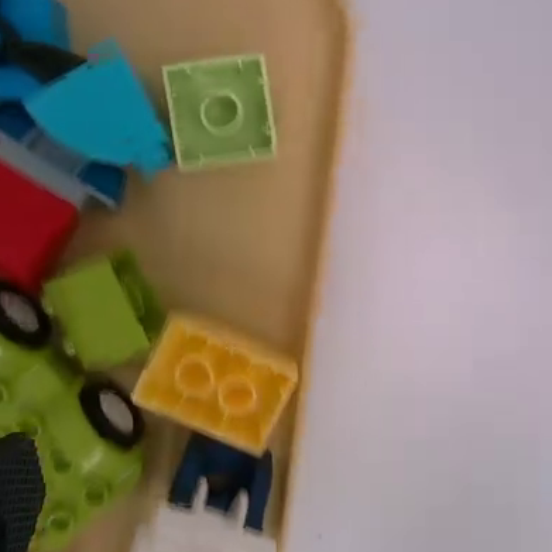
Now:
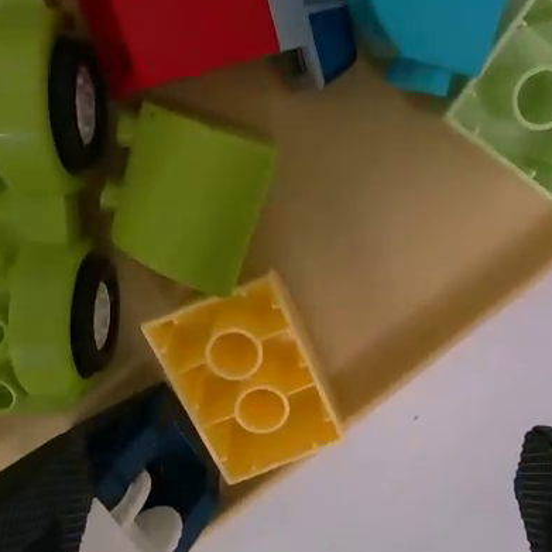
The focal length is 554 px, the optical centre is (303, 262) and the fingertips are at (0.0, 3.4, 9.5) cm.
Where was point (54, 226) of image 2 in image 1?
[50, 383]
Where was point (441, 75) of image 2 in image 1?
[154, 152]
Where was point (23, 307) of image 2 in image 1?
[67, 438]
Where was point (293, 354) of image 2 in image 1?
[226, 351]
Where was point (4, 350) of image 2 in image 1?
[77, 468]
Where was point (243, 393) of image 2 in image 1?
[219, 394]
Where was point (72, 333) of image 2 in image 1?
[101, 433]
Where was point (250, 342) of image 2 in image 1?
[197, 363]
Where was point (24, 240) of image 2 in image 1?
[41, 403]
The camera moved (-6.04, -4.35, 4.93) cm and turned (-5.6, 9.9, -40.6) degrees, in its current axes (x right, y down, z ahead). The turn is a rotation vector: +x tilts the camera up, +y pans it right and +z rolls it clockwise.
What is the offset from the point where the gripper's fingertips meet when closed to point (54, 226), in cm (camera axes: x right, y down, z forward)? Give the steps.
Same point in image 1: (50, 383)
Lens distortion: small
Corrected for the turn = (50, 383) rotated by (5.6, -9.9, 40.6) degrees = (-71, 93)
Shift in y = 93 − 226 = -133 px
Pixels from centre = 93 − 262 = -169 px
Depth = (focal length × move down − pixels from centre × move ahead) ÷ shift = (554 × (-4.35) − (-169) × 4.93) ÷ (-133) = (-2409.9 − (-833.17)) ÷ (-133) = -1576.73 ÷ (-133) = 11.9 cm
Right of the camera = (x − centre x) × depth ÷ focal length = (54 − 303) × 11.9 ÷ 554 = -5.3 cm
Down from the camera = (y − centre y) × depth ÷ focal length = (226 − 262) × 11.9 ÷ 554 = -0.8 cm
Offset = (right, down, depth) − fingertips = (-5.3, -0.8, 11.9) − (0.0, 3.4, 9.5) = (-5.3, -4.2, 2.4) cm
Would the fingertips close on that exact spot? no
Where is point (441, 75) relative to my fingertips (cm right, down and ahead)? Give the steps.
Same point in image 1: (154, 152)
Lens distortion: small
Corrected for the turn = (154, 152) rotated by (5.6, -9.9, 40.6) degrees = (186, -19)
Shift in x = 186 − 441 = -255 px
Pixels from centre = 186 − 303 = -117 px
Depth = (focal length × move right − pixels from centre × move ahead) ÷ shift = (554 × (-6.04) − (-117) × 4.93) ÷ (-255) = (-3346.16 − (-576.81)) ÷ (-255) = -2769.35 ÷ (-255) = 10.9 cm
Right of the camera = (x − centre x) × depth ÷ focal length = (441 − 303) × 10.9 ÷ 554 = 2.7 cm
Down from the camera = (y − centre y) × depth ÷ focal length = (75 − 262) × 10.9 ÷ 554 = -3.7 cm
Offset = (right, down, depth) − fingertips = (2.7, -3.7, 10.9) − (0.0, 3.4, 9.5) = (2.7, -7.1, 1.4) cm
Would the fingertips close on that exact spot? no
